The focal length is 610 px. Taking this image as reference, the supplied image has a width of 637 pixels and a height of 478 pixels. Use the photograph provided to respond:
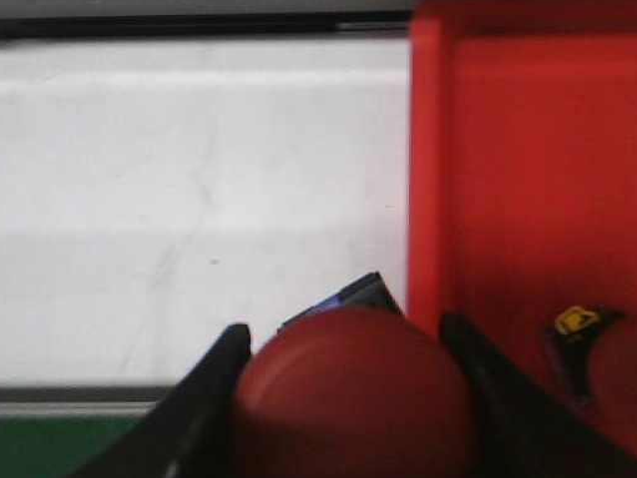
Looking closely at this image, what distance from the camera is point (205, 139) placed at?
1.034 ft

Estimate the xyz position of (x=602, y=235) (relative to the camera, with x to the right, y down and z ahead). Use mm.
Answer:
(134, -2, 287)

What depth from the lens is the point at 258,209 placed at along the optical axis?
1.009 feet

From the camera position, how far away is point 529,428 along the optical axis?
7.6cm

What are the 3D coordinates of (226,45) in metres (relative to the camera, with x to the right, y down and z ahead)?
(-0.049, -0.102, 0.321)

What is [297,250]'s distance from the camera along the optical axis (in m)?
0.303

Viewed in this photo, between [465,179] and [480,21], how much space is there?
7.5 centimetres

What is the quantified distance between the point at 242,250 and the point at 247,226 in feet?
0.039

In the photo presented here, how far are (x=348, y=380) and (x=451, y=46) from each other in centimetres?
24.9

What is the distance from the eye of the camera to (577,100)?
0.297 metres

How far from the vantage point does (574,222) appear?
289 mm

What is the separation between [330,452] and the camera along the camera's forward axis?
0.084 metres

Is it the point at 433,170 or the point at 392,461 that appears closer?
the point at 392,461

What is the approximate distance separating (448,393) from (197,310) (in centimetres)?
22.7

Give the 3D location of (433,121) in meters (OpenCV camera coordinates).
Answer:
(0.052, -0.053, 0.272)

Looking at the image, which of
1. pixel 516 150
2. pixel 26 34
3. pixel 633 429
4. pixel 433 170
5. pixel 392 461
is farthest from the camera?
pixel 26 34

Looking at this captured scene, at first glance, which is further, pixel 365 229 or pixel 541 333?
pixel 365 229

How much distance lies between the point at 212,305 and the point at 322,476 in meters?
0.224

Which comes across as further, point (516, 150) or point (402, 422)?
point (516, 150)

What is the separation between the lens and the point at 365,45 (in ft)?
1.027

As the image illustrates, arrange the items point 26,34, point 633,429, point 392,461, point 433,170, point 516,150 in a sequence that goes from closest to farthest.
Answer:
point 392,461 → point 633,429 → point 433,170 → point 516,150 → point 26,34

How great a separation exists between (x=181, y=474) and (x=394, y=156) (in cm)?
24.9

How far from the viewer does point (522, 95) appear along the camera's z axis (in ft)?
0.985
